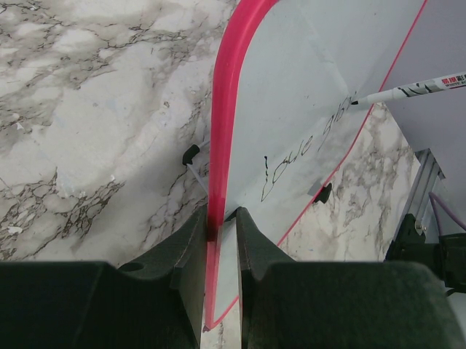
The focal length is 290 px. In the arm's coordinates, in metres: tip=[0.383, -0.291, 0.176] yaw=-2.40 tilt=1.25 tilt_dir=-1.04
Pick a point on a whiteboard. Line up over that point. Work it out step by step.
Whiteboard: at (287, 123)
Going straight down, the gripper lands at: (139, 239)
Offset right in the picture ≈ 0.016 m
Offset up in the picture ≈ 0.041 m
Picture right, in the arm's axes = (cos(yaw), sin(yaw)) = (cos(-2.40), sin(-2.40)) = (-0.737, -0.675)
Picture up, in the arm's axes = (-sin(yaw), cos(yaw)) = (0.675, -0.737)
Move = offset right * picture right + offset up * picture up = 0.016 * (-0.737, -0.675) + 0.041 * (0.675, -0.737) = (0.016, -0.041) m
Target = tip + move = (0.383, -0.291) + (0.016, -0.041) = (0.399, -0.332) m
Distance to move = sqrt(0.016^2 + (-0.041)^2) = 0.044 m
Lined up before moving (within 0.02 m)? 0.044 >= 0.02, so no
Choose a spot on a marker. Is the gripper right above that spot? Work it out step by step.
Marker: at (452, 81)
Going straight down, the gripper lands at: (139, 239)
Offset right in the picture ≈ 0.149 m
Offset up in the picture ≈ 0.101 m
Picture right, in the arm's axes = (cos(yaw), sin(yaw)) = (cos(-2.40), sin(-2.40)) = (-0.737, -0.675)
Picture up, in the arm's axes = (-sin(yaw), cos(yaw)) = (0.675, -0.737)
Move = offset right * picture right + offset up * picture up = 0.149 * (-0.737, -0.675) + 0.101 * (0.675, -0.737) = (-0.042, -0.175) m
Target = tip + move = (0.383, -0.291) + (-0.042, -0.175) = (0.341, -0.466) m
Distance to move = sqrt((-0.042)^2 + (-0.175)^2) = 0.180 m
Lined up (within 0.02 m)? 0.180 >= 0.02, so no
